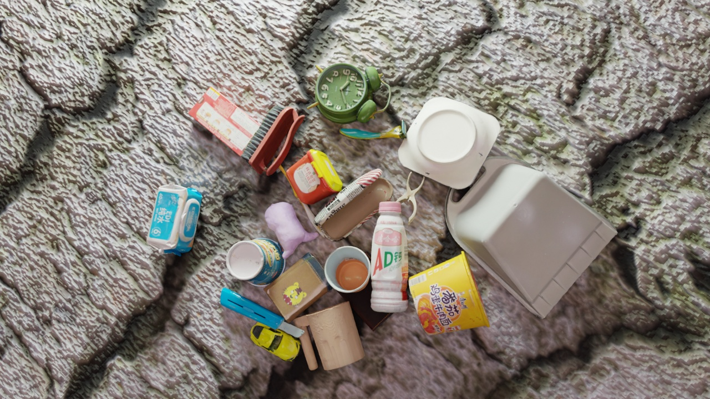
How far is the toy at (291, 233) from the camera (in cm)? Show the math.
Edges: (271, 204), (299, 244)
Physical size across the view ≈ 9.5 cm
Size in pixels = √((299 - 271)² + (244 - 204)²) = 49 px
Focal length ≈ 510 px
Depth = focal length · physical size / size in pixels = 510 · 9.5 / 49 = 98.9 cm
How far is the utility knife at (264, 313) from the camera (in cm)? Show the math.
Edges: (220, 294), (302, 335)
Physical size across the view ≈ 17.4 cm
Size in pixels = √((302 - 220)² + (335 - 294)²) = 92 px
Depth = focal length · physical size / size in pixels = 510 · 17.4 / 92 = 96.5 cm
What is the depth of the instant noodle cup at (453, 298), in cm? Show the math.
Edges: (461, 251), (488, 326)
Physical size across the view ≈ 14.2 cm
Size in pixels = √((488 - 461)² + (326 - 251)²) = 80 px
Depth = focal length · physical size / size in pixels = 510 · 14.2 / 80 = 90.5 cm
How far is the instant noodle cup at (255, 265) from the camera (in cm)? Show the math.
Edges: (226, 262), (285, 262)
Physical size across the view ≈ 11.1 cm
Size in pixels = 285 - 226 = 59 px
Depth = focal length · physical size / size in pixels = 510 · 11.1 / 59 = 95.9 cm
